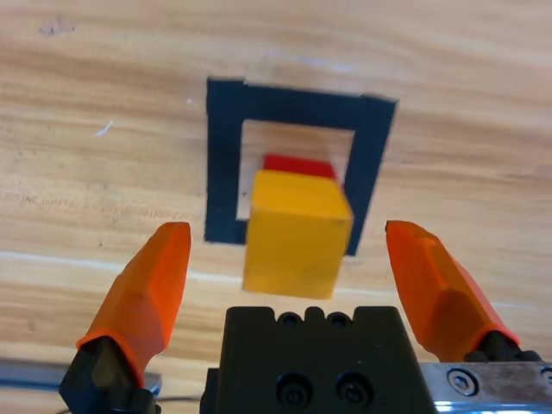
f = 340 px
<question>What is the distance between the camera and the yellow cube at <297, 231>? Report lengths in centimeters. Tell me briefly.</question>
<answer>Approximately 12.8 cm.</answer>
<question>How far do you reckon the red cube at <299, 165> is from the yellow cube at <297, 231>? Report lengths in centimeters. Tell me briefly.</question>
<answer>My estimate is 7.9 cm.</answer>
<question>What depth would a depth sensor at the camera report for the red cube at <299, 165>? Report lengths in centimeters. Tell me briefly.</question>
<answer>It's roughly 19.8 cm from the lens.</answer>
<question>Quick one: depth of the spot at <533, 330>? Report lengths in centimeters. Tell me briefly.</question>
<answer>The depth is 25.7 cm.</answer>
<question>Could you estimate how far the spot at <116, 366> is from the camera? Report lengths in centimeters. Tell me briefly.</question>
<answer>8.3 cm from the camera.</answer>
